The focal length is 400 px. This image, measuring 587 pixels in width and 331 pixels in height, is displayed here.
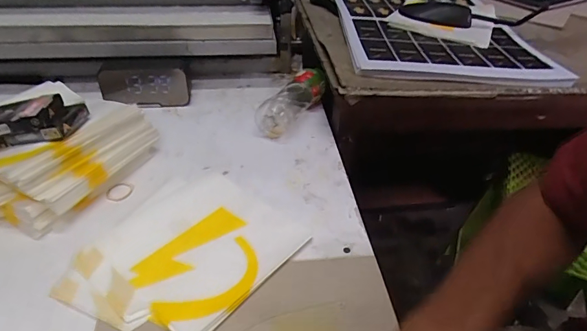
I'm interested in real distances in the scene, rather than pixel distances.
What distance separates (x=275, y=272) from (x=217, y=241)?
76mm

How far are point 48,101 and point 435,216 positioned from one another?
1.327 m

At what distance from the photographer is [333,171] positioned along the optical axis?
57.0 cm

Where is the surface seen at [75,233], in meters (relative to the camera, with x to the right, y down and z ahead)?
(-0.249, 0.077, 0.460)

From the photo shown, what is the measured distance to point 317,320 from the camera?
38.9cm

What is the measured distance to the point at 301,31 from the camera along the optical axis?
3.131 feet

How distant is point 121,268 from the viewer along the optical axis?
0.420 m

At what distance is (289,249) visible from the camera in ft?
1.473

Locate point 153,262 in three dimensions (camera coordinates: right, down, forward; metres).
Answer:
(-0.148, 0.102, 0.427)

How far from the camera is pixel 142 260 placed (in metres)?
0.428

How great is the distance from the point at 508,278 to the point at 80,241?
42.9 cm

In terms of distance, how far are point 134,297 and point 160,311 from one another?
3.4 cm

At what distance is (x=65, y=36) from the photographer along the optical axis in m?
0.663

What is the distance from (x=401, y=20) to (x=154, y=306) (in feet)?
2.252

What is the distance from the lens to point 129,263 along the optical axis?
424mm

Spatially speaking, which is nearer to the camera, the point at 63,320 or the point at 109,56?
the point at 63,320

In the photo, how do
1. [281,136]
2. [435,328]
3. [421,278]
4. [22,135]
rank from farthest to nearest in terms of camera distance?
[421,278], [281,136], [22,135], [435,328]

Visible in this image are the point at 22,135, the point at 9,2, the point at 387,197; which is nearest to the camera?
the point at 22,135

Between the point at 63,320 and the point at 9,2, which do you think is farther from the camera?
the point at 9,2

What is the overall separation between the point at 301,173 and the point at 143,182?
0.695 ft

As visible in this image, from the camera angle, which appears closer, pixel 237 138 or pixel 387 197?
pixel 237 138

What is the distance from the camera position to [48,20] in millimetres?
773

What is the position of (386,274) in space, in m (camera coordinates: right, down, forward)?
(0.298, 0.350, 1.298)
